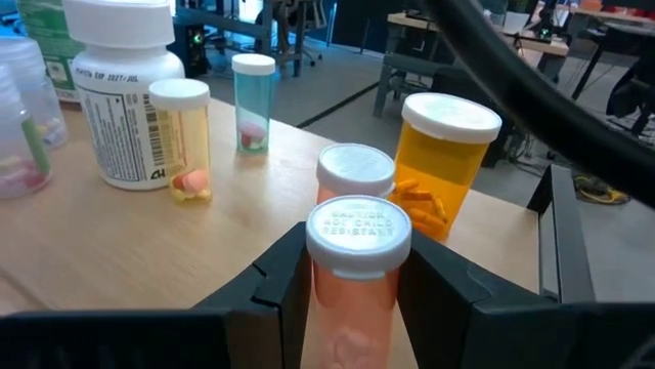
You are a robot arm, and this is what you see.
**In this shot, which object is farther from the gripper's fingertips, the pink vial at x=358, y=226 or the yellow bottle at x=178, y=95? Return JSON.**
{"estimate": "yellow bottle"}

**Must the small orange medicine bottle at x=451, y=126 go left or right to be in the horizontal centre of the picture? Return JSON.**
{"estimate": "left"}

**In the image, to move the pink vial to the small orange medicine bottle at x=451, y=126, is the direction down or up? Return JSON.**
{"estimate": "up"}

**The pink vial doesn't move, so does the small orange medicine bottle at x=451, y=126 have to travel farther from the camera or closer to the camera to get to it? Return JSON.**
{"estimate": "closer"}

